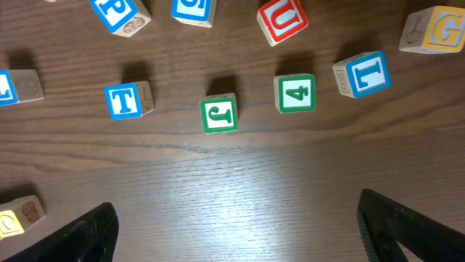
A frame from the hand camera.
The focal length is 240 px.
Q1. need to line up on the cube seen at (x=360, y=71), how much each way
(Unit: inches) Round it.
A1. right: 4 in and up: 1 in

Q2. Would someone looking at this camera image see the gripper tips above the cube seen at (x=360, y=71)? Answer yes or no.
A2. no

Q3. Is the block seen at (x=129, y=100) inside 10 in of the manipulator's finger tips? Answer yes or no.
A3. yes

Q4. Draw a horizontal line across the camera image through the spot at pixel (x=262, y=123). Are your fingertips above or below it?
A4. below

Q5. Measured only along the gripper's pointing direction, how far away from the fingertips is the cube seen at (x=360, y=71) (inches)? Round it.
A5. about 5 in

